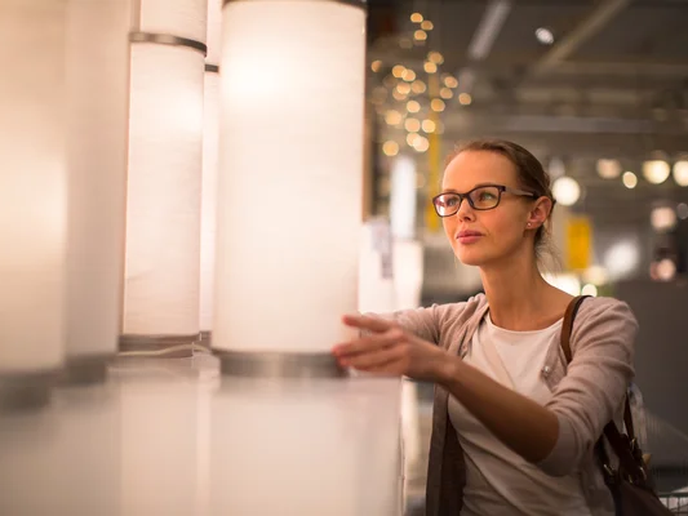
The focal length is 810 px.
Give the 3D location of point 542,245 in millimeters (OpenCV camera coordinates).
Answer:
(467, -29, 1897)

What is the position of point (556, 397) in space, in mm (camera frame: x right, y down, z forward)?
(368, 242, 1397)

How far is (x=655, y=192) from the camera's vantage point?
22294 mm

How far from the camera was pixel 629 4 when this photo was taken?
27.0 ft

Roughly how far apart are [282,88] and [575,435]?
74 cm

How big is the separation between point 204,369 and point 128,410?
1.11 feet

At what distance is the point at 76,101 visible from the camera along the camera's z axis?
757 millimetres

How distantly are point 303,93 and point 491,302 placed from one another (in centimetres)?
91

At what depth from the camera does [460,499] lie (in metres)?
1.73

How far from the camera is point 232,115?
1.08 metres

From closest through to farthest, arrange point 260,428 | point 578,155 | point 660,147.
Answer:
point 260,428 → point 660,147 → point 578,155

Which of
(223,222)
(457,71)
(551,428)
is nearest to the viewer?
(223,222)

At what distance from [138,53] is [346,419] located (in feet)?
2.59

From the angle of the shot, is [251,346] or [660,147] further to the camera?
[660,147]

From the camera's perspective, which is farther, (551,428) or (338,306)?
(551,428)

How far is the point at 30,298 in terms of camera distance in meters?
0.73

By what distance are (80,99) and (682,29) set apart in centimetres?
980

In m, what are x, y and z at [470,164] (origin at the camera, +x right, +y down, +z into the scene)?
(0.27, -0.20, 1.71)

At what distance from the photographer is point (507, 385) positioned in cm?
167

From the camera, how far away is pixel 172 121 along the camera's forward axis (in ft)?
4.64

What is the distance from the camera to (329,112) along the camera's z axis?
1050 millimetres

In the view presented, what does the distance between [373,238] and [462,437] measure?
5.52 feet

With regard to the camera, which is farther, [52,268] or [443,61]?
[443,61]
